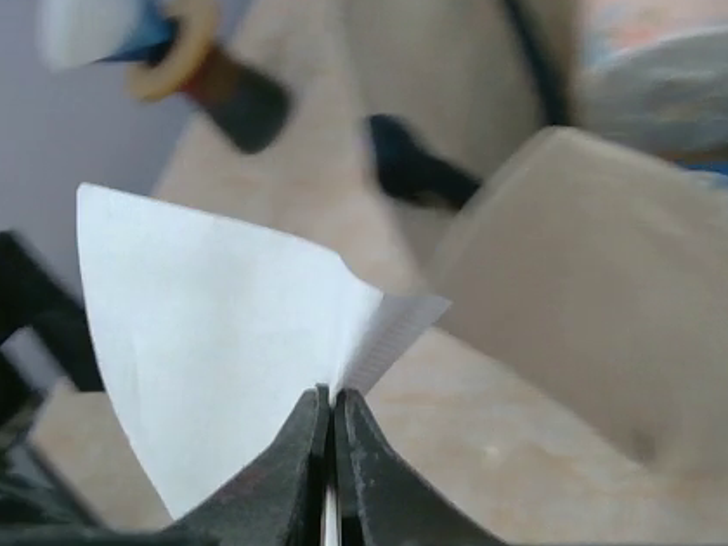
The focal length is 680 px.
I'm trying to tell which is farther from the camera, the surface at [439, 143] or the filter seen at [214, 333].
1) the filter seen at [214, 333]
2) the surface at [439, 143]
2)
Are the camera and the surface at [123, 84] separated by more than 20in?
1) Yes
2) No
1)
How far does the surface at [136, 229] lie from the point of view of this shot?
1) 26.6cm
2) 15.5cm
2)
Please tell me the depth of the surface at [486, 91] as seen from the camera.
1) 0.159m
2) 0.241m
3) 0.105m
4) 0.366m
4)
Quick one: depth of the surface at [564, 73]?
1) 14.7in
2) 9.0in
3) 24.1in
1)
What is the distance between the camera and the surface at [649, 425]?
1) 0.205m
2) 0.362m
2)
